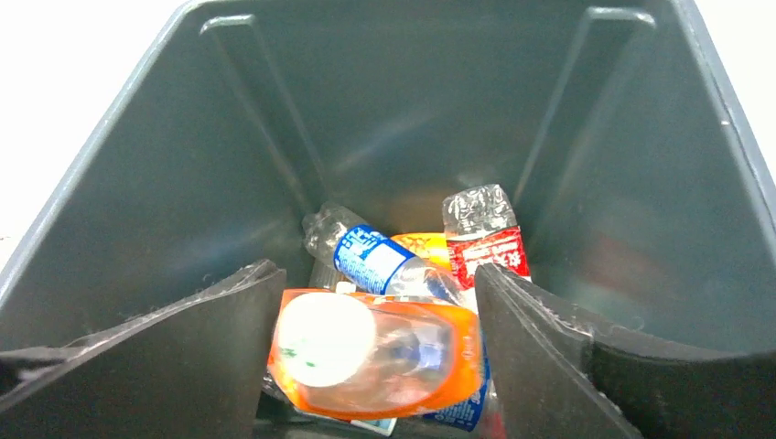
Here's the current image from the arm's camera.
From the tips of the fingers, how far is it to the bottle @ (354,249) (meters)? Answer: about 0.226 meters
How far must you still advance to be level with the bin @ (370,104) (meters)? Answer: about 0.197 meters
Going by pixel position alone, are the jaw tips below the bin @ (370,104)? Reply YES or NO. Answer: YES
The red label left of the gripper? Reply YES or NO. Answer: NO
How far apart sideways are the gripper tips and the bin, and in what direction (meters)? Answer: left by 0.009 meters
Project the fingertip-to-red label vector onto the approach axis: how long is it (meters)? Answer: about 0.126 meters
